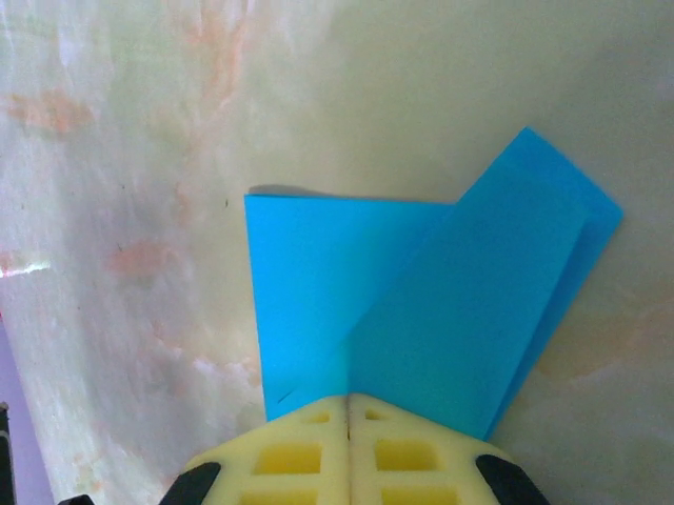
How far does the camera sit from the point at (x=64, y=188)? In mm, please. 218 millimeters
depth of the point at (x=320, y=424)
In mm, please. 76 millimeters
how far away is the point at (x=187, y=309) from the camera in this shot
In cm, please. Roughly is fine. 15 centimeters
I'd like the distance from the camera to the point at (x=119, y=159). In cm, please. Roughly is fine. 16 centimeters
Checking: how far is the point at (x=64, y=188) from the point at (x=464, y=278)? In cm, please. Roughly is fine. 23 centimeters
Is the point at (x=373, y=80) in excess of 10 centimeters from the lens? No
